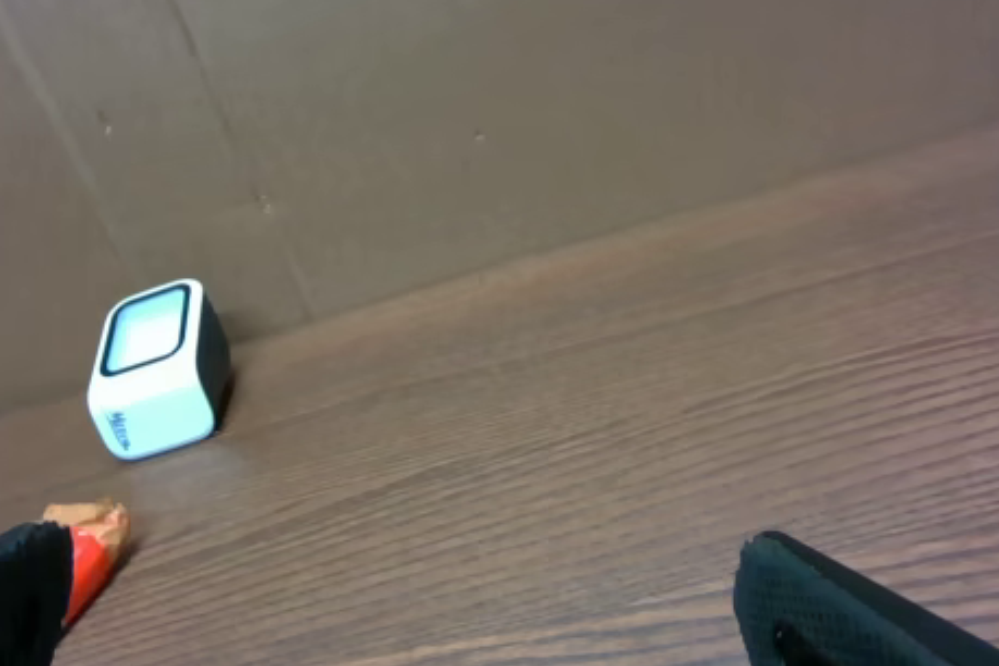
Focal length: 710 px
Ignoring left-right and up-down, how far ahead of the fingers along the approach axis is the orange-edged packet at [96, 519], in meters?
about 0.275 m
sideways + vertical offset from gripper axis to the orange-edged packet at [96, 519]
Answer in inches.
7.7 in to the left and 9.3 in down
